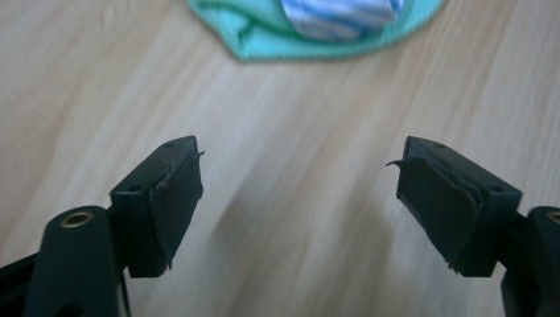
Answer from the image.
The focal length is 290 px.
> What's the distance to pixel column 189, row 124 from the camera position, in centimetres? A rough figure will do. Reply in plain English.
The z-distance from the camera to pixel column 189, row 124 is 13 cm.
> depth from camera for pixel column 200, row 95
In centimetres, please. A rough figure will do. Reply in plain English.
In camera coordinates, pixel column 200, row 95 has a depth of 14 cm.
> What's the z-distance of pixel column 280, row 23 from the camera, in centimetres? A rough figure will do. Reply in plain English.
Seen from the camera, pixel column 280, row 23 lies at a depth of 15 cm.
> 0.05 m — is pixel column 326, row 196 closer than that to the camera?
No.
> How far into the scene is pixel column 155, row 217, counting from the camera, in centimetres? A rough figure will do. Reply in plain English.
Measured from the camera, pixel column 155, row 217 is 7 cm away.
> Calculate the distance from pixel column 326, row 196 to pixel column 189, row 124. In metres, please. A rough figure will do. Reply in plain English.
The Euclidean distance from pixel column 326, row 196 to pixel column 189, row 124 measures 0.07 m.
